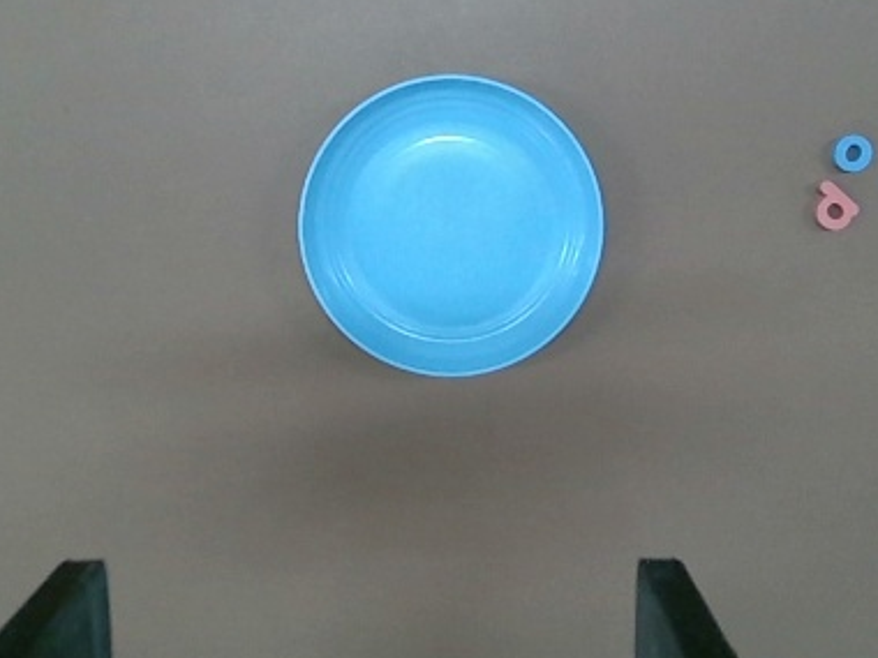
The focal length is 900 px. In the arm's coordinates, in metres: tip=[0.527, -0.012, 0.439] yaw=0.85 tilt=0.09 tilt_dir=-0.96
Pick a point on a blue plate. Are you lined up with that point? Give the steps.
Blue plate: at (451, 225)
Going straight down, the gripper lands at: (431, 217)
Gap right in the image ≈ 0.014 m
Gap up in the image ≈ -0.005 m
Image right, in the arm's axes = (cos(yaw), sin(yaw)) = (cos(0.85), sin(0.85)) = (0.660, 0.751)
Image up, in the arm's axes = (-sin(yaw), cos(yaw)) = (-0.751, 0.660)
Move = gap right · image right + gap up · image up = 0.014 · (0.660, 0.751) + (-0.005) · (-0.751, 0.660) = (0.013, 0.007) m
Target = tip + move = (0.527, -0.012) + (0.013, 0.007) = (0.540, -0.005) m
Length of the move = √(0.013² + 0.007²) = 0.015 m
Lined up (within 0.02 m)? 0.015 < 0.02, so yes
